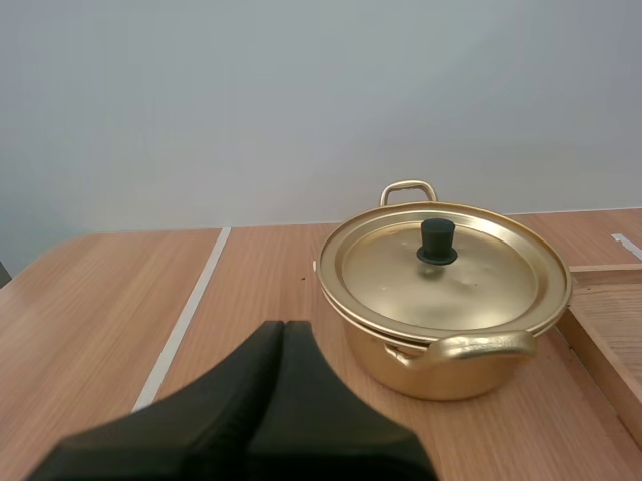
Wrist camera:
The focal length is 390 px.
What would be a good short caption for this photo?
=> A covered gold pot sits on a wooden table as a dark gripper reaches in from below.
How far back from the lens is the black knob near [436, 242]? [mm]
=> 263 mm
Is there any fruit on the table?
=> No, there isn't any.
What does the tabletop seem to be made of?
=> It seems to be made of wood or a wood-look laminate.
